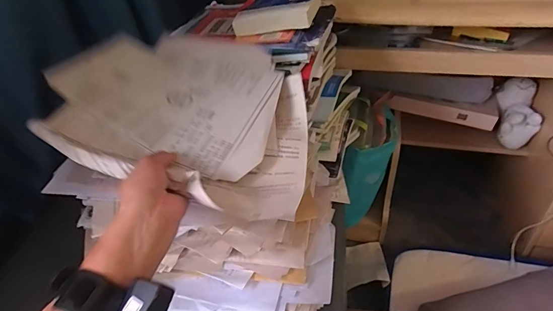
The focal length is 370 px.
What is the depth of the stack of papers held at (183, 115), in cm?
49.0
